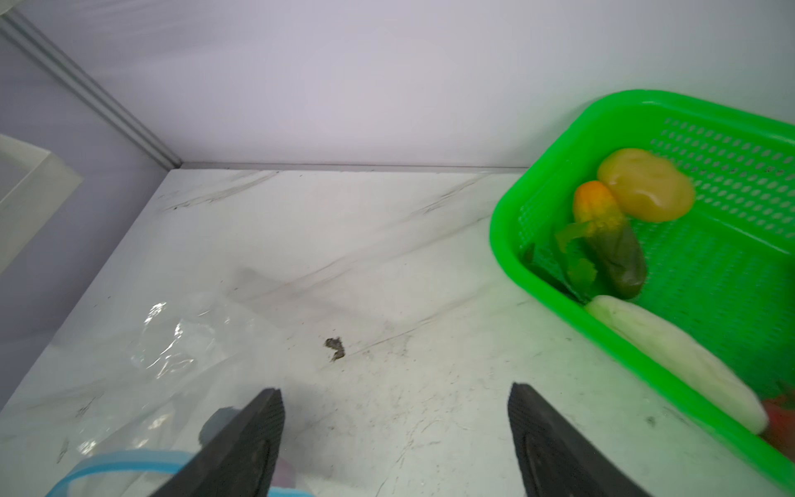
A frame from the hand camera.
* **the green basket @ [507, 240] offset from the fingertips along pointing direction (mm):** 181
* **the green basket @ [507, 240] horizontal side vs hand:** right
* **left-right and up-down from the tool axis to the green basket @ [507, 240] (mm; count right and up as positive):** (116, -36)
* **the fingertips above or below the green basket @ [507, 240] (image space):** below
